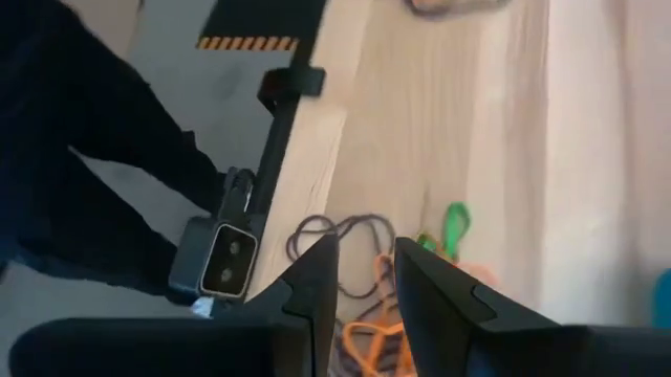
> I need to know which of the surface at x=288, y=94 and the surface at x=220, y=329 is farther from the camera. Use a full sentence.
Of the two, the surface at x=288, y=94 and the surface at x=220, y=329, the farther is the surface at x=288, y=94.
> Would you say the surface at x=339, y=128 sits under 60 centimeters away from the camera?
Yes.
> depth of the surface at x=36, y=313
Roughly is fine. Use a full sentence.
The camera is separated from the surface at x=36, y=313 by 126 centimeters.
